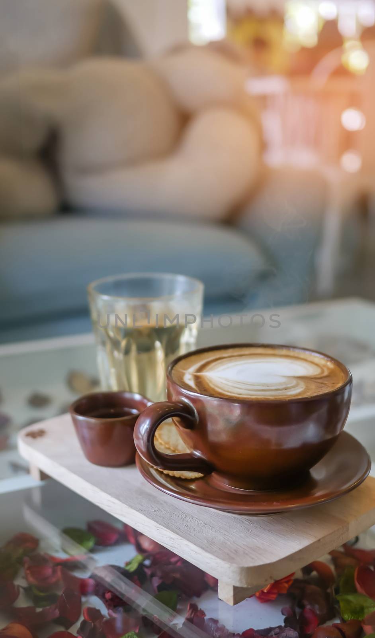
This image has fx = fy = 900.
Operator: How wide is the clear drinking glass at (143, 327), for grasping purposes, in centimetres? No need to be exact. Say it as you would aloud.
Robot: nine centimetres
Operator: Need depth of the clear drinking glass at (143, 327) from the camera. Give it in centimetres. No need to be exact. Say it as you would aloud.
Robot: seventy-two centimetres
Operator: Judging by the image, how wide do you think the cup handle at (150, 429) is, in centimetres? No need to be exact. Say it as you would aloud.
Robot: four centimetres
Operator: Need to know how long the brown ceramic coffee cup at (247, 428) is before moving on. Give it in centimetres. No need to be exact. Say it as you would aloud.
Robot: twelve centimetres
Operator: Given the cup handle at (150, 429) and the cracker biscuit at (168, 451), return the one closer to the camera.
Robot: the cup handle
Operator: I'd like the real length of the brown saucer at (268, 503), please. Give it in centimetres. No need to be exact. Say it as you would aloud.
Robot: thirteen centimetres
